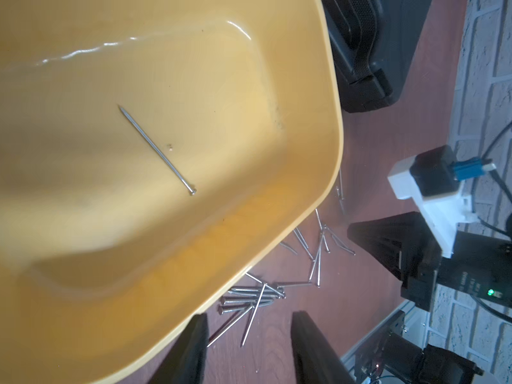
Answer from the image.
Q1. How far do the arm's fingertips sit from the single nail?
A: 12.6cm
B: 6.0cm
A1. A

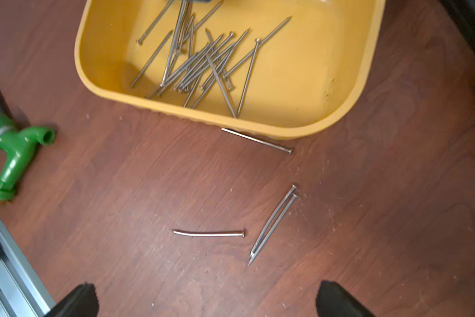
Q2. How far do the arm's fingertips sit from the green tap fitting near [13, 148]?
A: 30.6cm
B: 58.6cm
A2. A

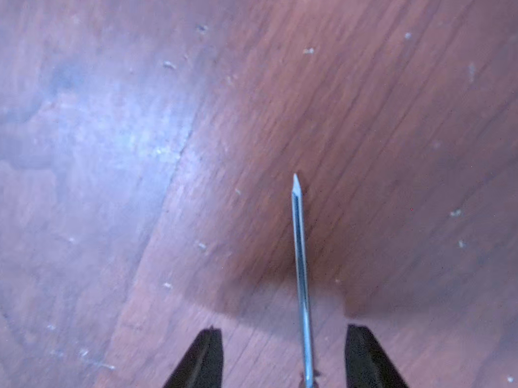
Q3. How far do the arm's fingertips sit from the single nail near [303, 280]?
A3. 1.8cm

